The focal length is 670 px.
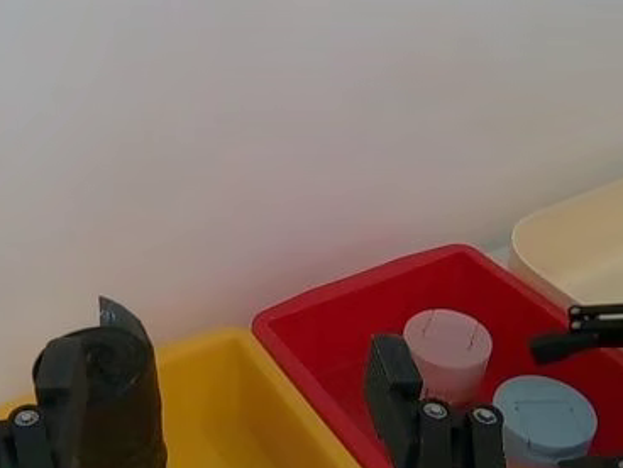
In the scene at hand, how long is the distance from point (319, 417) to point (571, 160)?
38.8 centimetres

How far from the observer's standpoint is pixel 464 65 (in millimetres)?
514

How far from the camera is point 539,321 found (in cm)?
46.5

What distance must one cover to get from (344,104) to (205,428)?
0.784 feet

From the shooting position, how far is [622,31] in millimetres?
594

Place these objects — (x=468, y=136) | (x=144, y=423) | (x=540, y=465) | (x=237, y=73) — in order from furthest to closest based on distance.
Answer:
(x=468, y=136), (x=237, y=73), (x=540, y=465), (x=144, y=423)

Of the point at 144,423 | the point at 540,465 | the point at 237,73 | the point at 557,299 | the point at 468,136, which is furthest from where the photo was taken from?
the point at 468,136

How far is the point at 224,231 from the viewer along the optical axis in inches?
18.06

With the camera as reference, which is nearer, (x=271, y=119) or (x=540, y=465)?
(x=540, y=465)

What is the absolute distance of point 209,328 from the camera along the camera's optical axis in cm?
48.9

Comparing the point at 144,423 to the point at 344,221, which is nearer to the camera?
the point at 144,423

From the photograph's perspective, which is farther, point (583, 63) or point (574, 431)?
point (583, 63)

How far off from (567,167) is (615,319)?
29.7 centimetres

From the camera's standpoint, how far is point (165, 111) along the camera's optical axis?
15.51 inches

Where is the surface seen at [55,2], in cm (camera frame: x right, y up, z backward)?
(-13.0, 11.7, -33.4)

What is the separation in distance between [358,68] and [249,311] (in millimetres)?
189

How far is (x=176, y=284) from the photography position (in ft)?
1.49

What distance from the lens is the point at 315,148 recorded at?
0.47 m

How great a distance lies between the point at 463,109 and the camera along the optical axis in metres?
0.53

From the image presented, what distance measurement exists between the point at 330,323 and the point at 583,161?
317 millimetres

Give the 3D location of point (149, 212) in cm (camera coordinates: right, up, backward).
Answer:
(-10.3, 1.4, -41.9)

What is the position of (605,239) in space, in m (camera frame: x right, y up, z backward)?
(0.249, -0.007, -0.608)

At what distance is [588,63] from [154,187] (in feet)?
1.25
